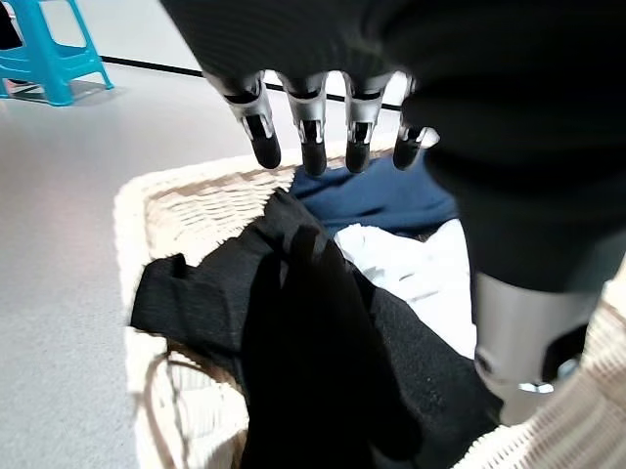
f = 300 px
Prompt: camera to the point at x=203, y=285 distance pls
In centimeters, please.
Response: I'd say 19.4 cm.

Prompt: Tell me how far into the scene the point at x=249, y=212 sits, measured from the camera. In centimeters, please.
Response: Maybe 30.4 cm.

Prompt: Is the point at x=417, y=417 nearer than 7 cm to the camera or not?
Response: no

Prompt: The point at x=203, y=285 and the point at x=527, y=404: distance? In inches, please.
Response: About 6.7 in.

